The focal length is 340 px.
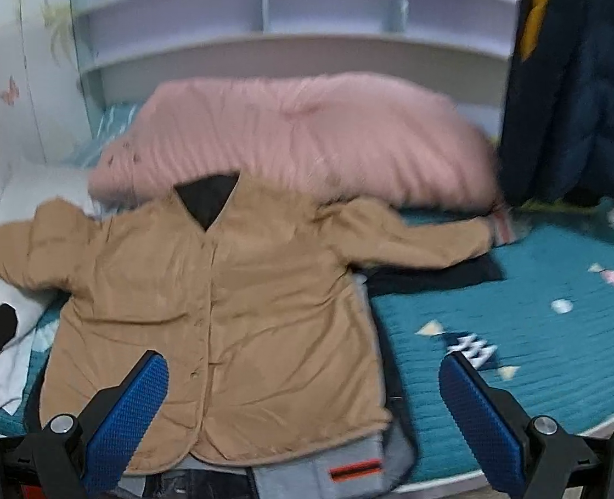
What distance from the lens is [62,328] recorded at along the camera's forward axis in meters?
0.40

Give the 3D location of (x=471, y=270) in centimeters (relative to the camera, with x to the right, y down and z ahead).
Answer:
(30.9, 3.7, 58.1)

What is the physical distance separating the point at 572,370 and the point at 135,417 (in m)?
0.58

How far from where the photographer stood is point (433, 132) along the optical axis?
2.191 feet

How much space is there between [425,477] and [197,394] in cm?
29.1

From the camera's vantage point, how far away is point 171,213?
2.056 feet

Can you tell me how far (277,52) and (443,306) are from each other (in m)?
0.98

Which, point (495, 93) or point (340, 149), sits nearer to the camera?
point (340, 149)

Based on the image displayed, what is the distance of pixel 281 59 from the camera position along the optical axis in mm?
1039

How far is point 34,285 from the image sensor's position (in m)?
0.42

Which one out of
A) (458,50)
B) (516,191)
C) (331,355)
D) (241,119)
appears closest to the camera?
(331,355)

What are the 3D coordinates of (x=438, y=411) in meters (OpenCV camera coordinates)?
(0.168, 0.205, 0.370)

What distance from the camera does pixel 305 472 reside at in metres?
0.31

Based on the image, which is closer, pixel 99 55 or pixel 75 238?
pixel 75 238

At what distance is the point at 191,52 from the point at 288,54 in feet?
1.16

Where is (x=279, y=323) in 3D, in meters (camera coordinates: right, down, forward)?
(-0.037, 0.100, 0.454)

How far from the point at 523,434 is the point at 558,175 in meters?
0.66

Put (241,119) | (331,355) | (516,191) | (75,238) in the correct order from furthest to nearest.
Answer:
1. (241,119)
2. (516,191)
3. (75,238)
4. (331,355)

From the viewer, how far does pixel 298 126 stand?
70.5cm

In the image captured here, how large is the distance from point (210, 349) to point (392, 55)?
43.12 inches

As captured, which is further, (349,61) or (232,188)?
(349,61)

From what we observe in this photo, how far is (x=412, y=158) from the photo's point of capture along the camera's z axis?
65.5cm

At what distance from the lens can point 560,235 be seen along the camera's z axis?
0.67 metres
